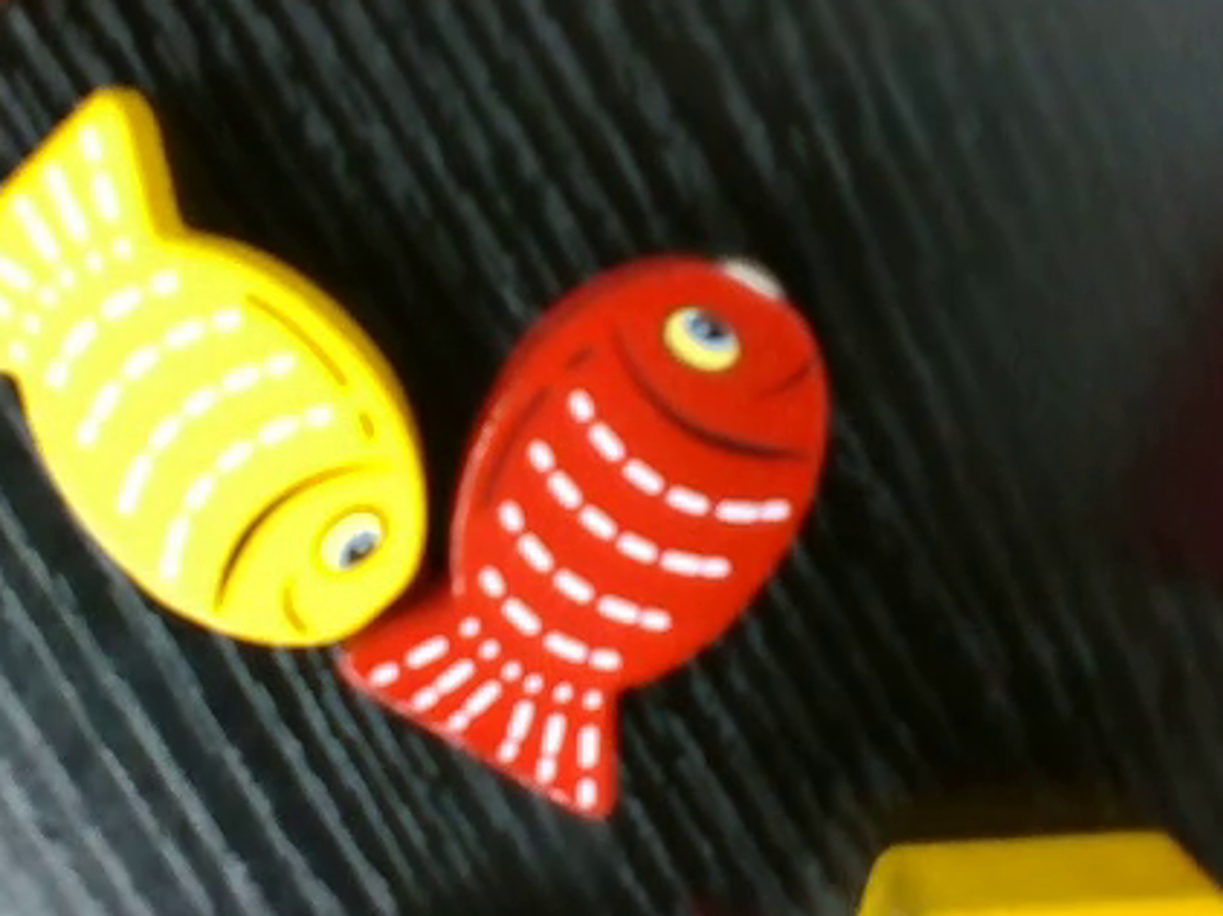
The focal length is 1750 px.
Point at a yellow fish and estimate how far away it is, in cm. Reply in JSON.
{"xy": [181, 439], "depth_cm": 12.5}
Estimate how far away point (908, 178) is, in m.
0.131
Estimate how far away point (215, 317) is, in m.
0.123
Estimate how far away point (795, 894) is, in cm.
14.5
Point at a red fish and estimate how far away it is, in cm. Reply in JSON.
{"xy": [612, 517], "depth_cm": 12.6}
